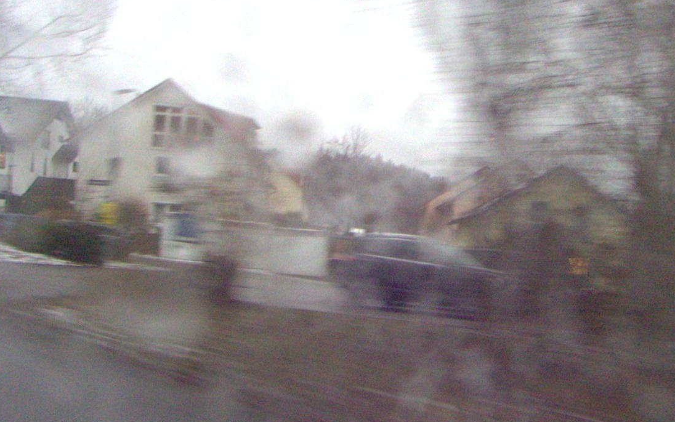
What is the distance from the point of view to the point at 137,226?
22.1 m

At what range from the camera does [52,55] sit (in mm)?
25895

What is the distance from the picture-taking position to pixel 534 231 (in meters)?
8.38

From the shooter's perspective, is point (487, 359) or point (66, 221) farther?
point (66, 221)

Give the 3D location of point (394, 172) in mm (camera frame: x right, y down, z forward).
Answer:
(4749, -3012, 49808)

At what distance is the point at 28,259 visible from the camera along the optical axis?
53.4 feet

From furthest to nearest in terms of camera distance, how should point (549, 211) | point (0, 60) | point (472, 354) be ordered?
point (0, 60) > point (549, 211) > point (472, 354)

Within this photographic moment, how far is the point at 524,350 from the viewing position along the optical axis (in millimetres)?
7138

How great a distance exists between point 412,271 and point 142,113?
103 feet

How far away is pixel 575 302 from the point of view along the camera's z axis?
25.8 feet

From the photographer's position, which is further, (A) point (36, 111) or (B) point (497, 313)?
(A) point (36, 111)

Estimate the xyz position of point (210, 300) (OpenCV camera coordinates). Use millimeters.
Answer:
(-2093, 1446, 10123)

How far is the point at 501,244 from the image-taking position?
19.5 feet

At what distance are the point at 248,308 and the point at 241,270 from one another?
69 centimetres

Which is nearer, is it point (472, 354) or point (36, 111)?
point (472, 354)

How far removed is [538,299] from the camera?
8.24m

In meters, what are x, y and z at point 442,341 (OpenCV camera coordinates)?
(1.35, 1.61, 7.63)

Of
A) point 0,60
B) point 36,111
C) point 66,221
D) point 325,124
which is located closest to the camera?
point 325,124

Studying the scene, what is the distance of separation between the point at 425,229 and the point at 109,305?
178ft

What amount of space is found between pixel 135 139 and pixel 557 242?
35.9 metres

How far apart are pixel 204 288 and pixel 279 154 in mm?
3079

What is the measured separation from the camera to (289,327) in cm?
812

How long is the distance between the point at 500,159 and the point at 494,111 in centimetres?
47
